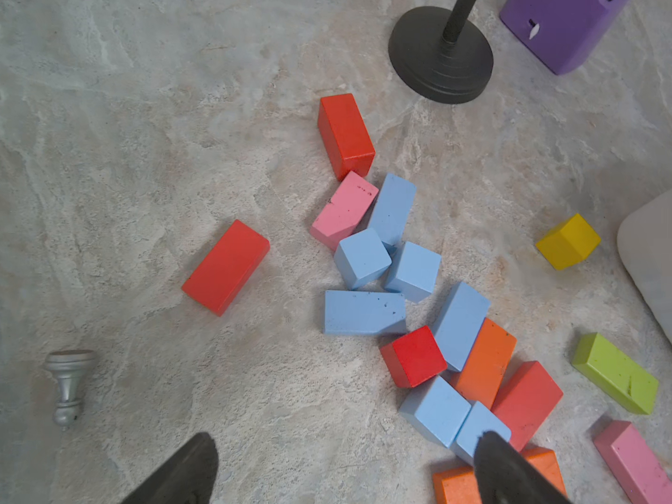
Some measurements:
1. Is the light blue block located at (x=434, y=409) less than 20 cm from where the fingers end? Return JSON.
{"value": true}
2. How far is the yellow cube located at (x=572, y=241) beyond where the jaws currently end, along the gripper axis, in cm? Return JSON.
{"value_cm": 17.2}
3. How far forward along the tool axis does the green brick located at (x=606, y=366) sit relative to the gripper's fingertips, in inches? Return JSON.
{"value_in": 4.7}
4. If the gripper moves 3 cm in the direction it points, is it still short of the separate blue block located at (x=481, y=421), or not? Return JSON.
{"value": true}
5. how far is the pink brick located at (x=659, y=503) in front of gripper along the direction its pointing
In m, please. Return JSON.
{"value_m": 0.062}
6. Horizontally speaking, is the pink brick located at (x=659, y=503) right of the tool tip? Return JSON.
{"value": true}
